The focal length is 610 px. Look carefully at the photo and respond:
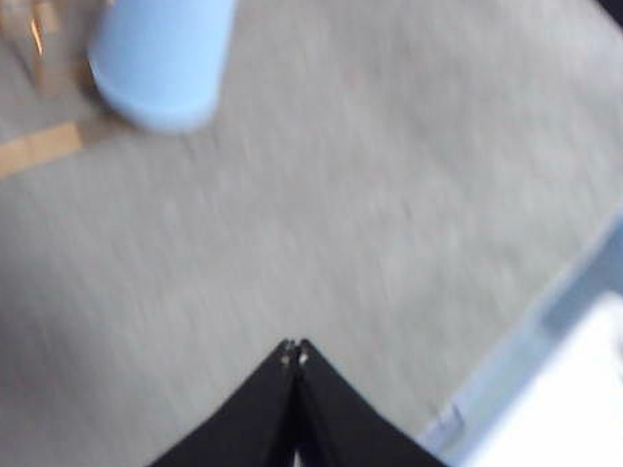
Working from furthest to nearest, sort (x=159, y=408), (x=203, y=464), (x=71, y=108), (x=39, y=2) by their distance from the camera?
(x=39, y=2)
(x=71, y=108)
(x=159, y=408)
(x=203, y=464)

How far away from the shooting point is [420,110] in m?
0.58

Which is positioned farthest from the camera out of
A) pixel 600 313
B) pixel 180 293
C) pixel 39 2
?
pixel 600 313

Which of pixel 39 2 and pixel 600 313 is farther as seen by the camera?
pixel 600 313

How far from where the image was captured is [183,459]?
0.08m

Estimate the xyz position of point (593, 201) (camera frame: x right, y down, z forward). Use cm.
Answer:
(28.0, -3.2, 62.3)

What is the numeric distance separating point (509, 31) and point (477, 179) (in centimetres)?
24.4

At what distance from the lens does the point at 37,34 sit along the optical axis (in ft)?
1.44

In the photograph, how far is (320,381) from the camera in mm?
108

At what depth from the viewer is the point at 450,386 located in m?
0.44

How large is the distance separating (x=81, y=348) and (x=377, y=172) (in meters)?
0.28

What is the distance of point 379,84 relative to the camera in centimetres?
57.3

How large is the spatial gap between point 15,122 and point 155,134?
0.298ft

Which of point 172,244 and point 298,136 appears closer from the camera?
point 172,244

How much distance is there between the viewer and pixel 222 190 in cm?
44.3

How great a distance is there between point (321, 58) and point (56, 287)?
12.47 inches

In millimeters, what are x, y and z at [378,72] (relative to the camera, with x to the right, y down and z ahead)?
(63, -152, 582)

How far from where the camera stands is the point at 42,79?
425mm

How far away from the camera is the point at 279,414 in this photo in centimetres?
10.1

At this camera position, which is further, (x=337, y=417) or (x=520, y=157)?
(x=520, y=157)

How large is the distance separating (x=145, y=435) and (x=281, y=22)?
378 millimetres

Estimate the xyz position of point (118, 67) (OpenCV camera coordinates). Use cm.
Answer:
(-11.7, -10.1, 37.1)

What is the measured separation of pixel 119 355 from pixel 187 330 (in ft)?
0.14
